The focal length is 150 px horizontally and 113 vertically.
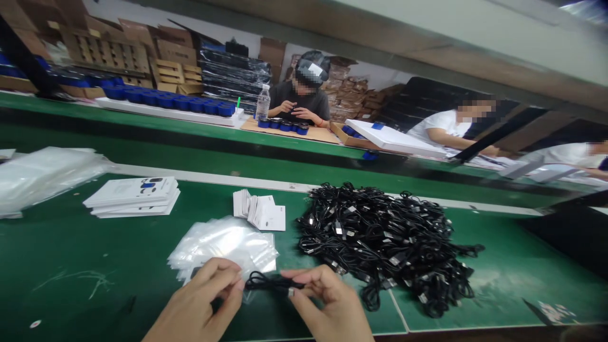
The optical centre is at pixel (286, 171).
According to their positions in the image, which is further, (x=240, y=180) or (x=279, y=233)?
(x=240, y=180)

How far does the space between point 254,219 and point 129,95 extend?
0.83m

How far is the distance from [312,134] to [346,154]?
0.25 meters

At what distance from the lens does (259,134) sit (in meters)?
0.68

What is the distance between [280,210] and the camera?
1.110 feet

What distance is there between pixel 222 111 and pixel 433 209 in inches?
34.13

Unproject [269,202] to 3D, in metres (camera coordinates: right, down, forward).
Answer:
(-0.042, 0.100, 0.358)

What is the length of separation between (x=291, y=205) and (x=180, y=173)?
0.962 feet

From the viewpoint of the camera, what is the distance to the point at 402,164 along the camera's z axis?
84.3 cm

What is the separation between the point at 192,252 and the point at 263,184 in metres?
0.23

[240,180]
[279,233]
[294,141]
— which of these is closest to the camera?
[279,233]

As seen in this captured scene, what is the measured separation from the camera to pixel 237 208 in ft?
0.95

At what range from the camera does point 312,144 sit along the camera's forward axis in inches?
28.70

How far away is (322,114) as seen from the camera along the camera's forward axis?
0.99 meters

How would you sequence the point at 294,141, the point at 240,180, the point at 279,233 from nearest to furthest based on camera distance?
the point at 279,233
the point at 240,180
the point at 294,141

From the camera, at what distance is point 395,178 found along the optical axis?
59.8cm

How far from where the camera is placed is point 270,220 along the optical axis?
1.031 feet

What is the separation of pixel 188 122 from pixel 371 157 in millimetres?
870

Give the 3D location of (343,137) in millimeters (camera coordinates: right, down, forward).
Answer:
(309, -246, 820)

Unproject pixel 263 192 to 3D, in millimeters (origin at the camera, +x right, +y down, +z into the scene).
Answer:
(-61, 74, 379)

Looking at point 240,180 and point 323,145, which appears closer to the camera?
point 240,180

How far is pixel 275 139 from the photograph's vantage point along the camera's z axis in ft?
2.22
